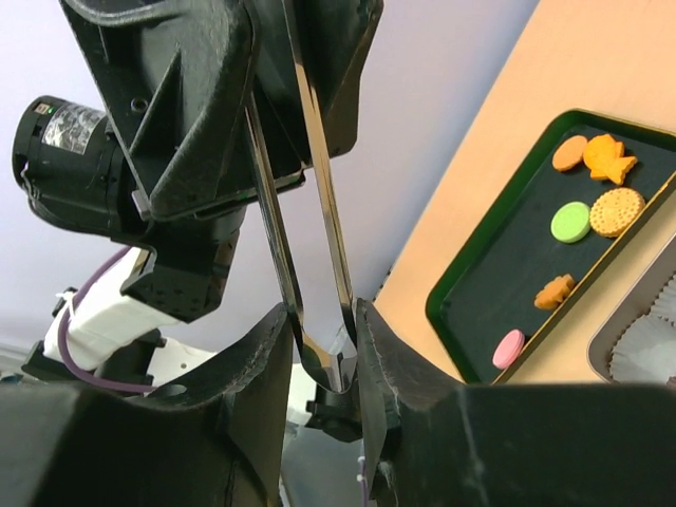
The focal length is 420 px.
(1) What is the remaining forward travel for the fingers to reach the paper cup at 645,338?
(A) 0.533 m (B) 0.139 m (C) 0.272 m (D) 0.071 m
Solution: (D)
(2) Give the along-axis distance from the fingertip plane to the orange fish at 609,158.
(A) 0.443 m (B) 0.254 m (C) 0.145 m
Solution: (B)
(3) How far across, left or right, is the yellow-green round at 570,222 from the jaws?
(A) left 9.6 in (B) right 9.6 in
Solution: (B)
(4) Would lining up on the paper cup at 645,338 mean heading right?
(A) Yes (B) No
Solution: (A)
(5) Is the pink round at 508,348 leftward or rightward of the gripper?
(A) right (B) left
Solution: (A)
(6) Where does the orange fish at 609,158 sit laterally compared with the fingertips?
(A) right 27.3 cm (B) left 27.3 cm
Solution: (A)
